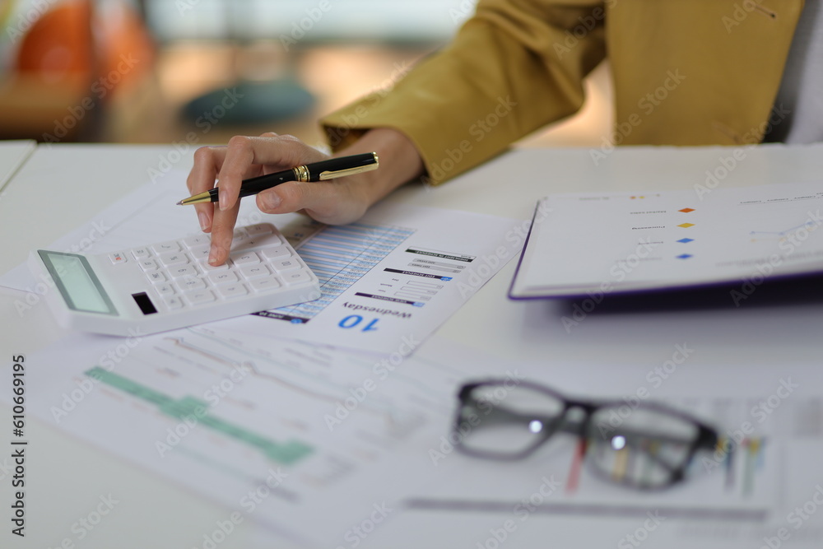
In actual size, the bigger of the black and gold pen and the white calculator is the white calculator.
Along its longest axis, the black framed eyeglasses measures 133 millimetres.
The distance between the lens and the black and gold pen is 748 millimetres.
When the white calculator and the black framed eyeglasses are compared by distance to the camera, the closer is the black framed eyeglasses.
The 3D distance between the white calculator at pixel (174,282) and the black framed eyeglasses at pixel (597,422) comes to 280 millimetres.
